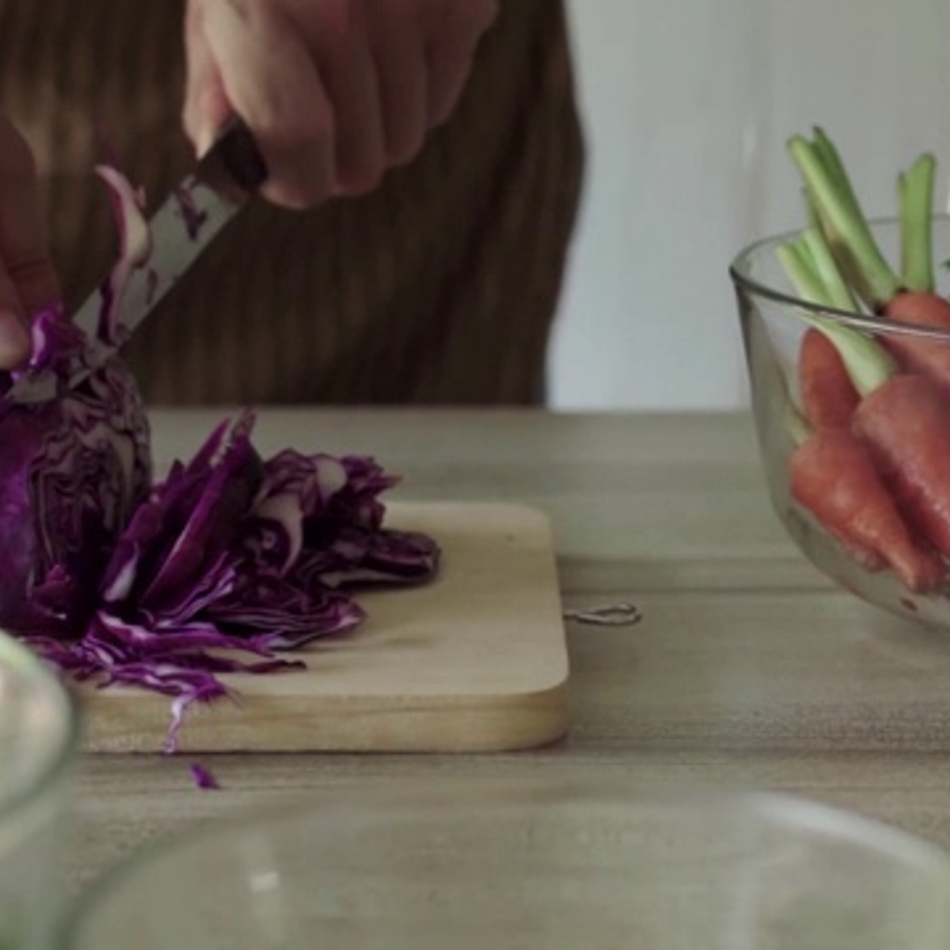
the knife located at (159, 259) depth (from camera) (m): 1.25
